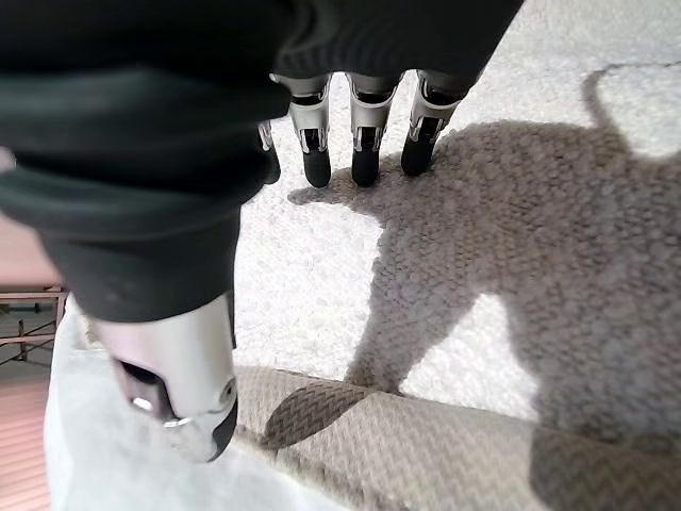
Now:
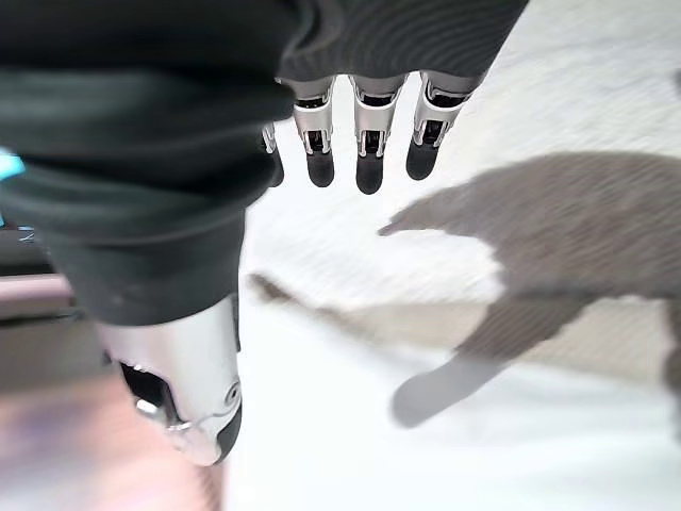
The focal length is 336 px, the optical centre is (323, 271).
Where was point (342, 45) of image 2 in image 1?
on the gripper
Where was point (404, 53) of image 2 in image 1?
on the gripper
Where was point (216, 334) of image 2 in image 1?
on the gripper
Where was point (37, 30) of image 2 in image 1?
on the gripper
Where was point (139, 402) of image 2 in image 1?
on the gripper
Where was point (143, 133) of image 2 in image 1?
on the gripper
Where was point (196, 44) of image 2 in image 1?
on the gripper
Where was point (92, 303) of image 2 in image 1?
on the gripper
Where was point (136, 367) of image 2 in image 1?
on the gripper
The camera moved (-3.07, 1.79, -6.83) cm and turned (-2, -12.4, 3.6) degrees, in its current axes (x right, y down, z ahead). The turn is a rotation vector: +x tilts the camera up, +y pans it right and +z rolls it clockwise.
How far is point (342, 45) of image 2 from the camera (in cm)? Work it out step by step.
In image 1: it moves with the camera, so can't triangulate
Depth by eye ≈ 7.4 cm
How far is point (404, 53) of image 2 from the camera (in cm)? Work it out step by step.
In image 1: it moves with the camera, so can't triangulate
Depth by eye ≈ 7.8 cm
